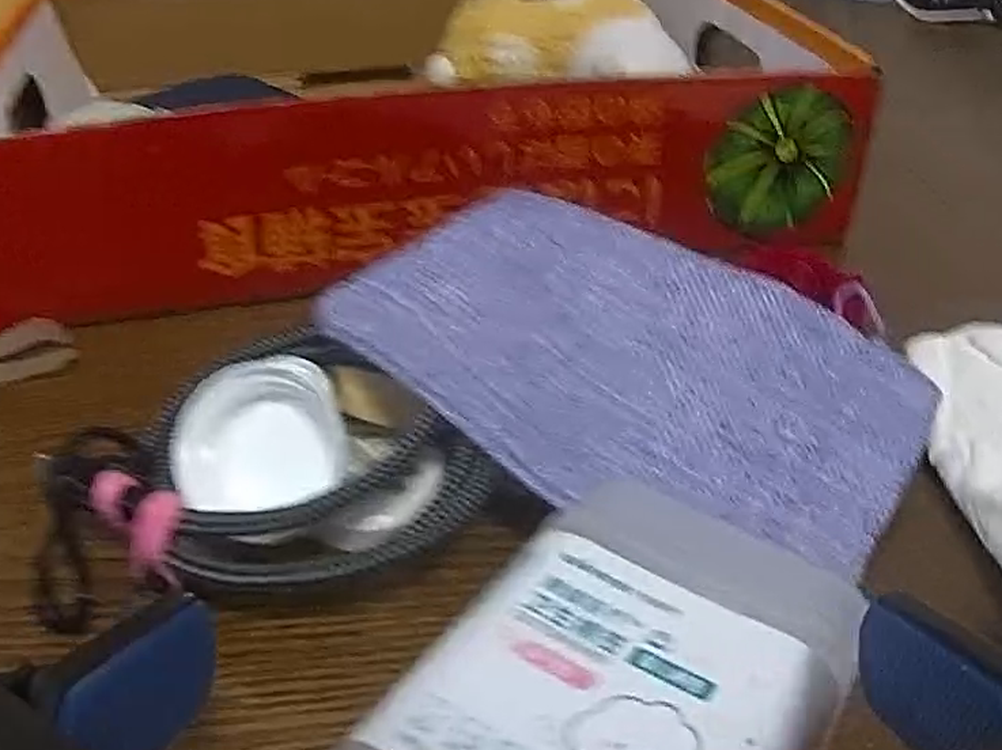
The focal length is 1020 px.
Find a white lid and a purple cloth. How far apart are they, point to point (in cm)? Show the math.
White lid: at (260, 451), depth ≈ 22.4 cm
Purple cloth: at (641, 370), depth ≈ 24.2 cm
Offset in the image plane ≈ 8.9 cm
Depth offset = 24.2 - 22.4 = 1.8 cm
Straight-line distance = √(offset in the image plane² + depth offset²) = √(8.9² + 1.8²) = 9.1 cm
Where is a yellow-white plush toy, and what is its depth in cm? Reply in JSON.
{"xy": [545, 37], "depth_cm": 45.1}
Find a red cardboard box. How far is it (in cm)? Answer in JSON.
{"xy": [397, 205], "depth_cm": 32.0}
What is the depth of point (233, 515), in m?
0.213
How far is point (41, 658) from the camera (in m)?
0.202
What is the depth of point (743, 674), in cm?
15.7
